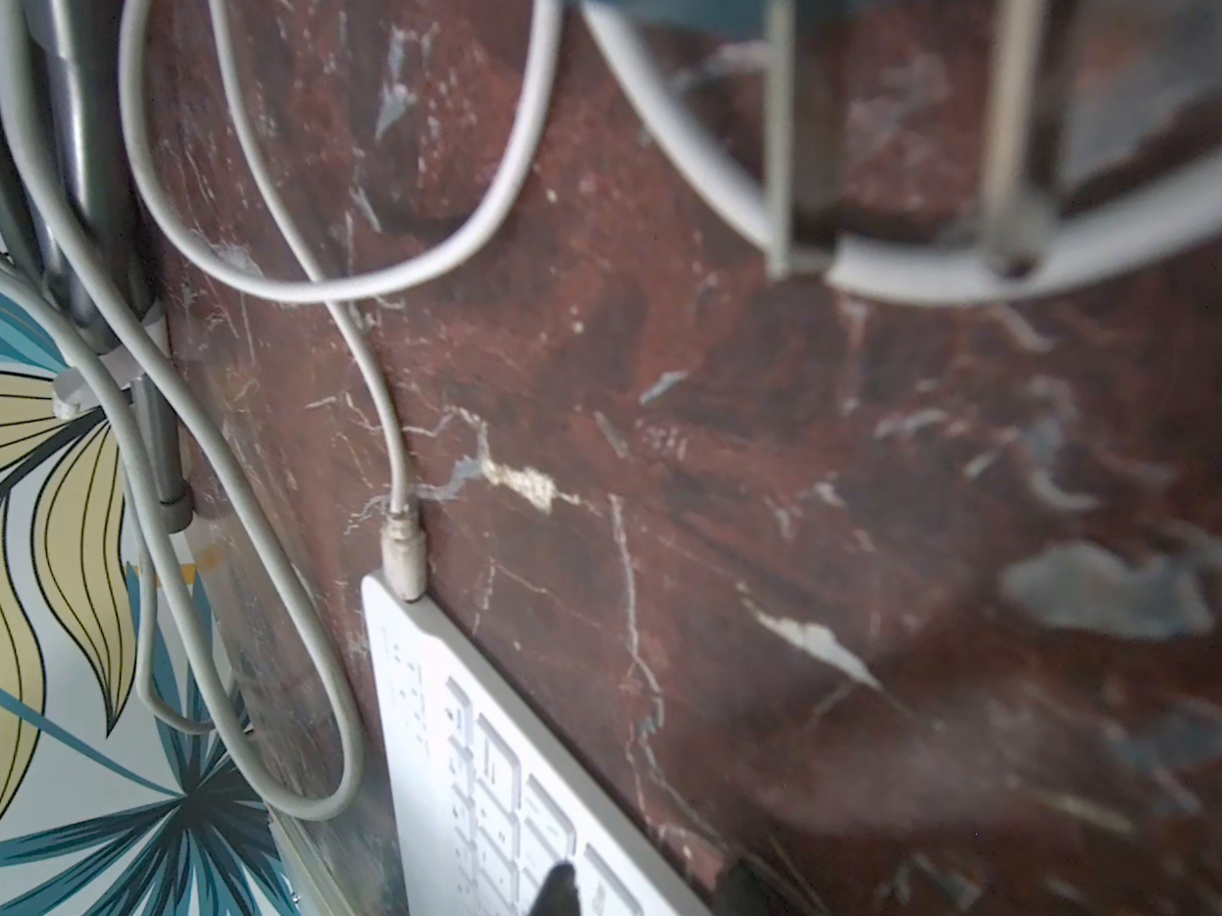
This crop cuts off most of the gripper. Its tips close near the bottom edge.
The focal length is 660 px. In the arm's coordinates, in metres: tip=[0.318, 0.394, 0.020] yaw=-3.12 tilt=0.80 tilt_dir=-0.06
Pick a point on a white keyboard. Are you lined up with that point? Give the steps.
White keyboard: pixel (499, 805)
Where the gripper would land, going straight down: (692, 855)
Gap right in the image ~ -0.050 m
Gap up in the image ~ -0.023 m, ignoring height (the point only appears above the landing spot because of the viewpoint)
Image right, in the arm's axes = (cos(yaw), sin(yaw)) = (cos(-3.12), sin(-3.12)) = (-1.000, -0.022)
Image up, in the arm's axes = (-sin(yaw), cos(yaw)) = (0.022, -1.000)
Move = gap right * image right + gap up * image up = -0.050 * (-1.000, -0.022) + (-0.023) * (0.022, -1.000) = (0.049, 0.024) m
Goal = tip + move = (0.318, 0.394) + (0.049, 0.024) = (0.367, 0.418) m
Length of the move = sqrt(0.049**2 + 0.024**2) = 0.055 m
Lined up (within 0.02 m)? 0.055 >= 0.02, so no
